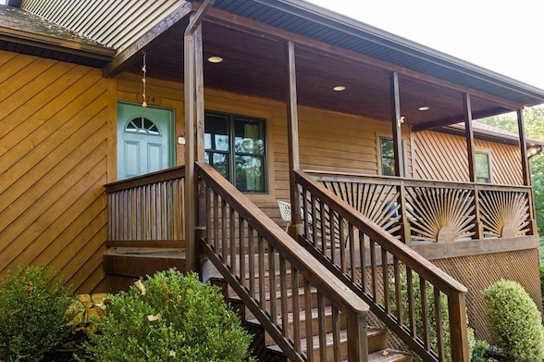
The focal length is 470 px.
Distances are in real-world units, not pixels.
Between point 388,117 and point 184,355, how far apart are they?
8.02 metres

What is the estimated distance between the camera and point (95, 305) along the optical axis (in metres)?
5.54

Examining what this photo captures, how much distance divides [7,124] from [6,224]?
1153 millimetres

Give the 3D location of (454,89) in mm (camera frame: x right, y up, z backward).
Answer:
(2888, 1448, -7418)

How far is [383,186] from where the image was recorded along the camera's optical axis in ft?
19.0

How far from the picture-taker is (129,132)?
251 inches

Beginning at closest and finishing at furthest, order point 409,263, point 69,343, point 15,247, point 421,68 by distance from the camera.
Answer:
point 409,263 < point 69,343 < point 15,247 < point 421,68

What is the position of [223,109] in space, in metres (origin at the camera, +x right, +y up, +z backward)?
(-0.77, 1.13, -7.49)

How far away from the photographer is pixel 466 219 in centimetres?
695

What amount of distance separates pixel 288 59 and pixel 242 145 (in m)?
2.72

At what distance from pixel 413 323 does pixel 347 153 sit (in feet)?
18.8

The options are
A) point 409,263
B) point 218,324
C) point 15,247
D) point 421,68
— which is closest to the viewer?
point 218,324

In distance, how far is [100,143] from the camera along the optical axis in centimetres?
612

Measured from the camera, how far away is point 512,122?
110 ft

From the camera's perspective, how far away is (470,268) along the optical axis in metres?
6.76

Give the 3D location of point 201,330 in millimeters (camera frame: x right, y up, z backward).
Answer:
(-436, -918, -2928)

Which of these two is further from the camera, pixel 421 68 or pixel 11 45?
pixel 421 68

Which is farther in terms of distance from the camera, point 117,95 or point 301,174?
point 117,95

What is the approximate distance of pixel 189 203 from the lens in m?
4.33

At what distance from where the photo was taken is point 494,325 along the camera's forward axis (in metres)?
5.68

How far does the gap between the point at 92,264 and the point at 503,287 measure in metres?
5.08

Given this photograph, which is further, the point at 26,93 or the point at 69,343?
the point at 26,93

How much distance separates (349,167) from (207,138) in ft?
10.6
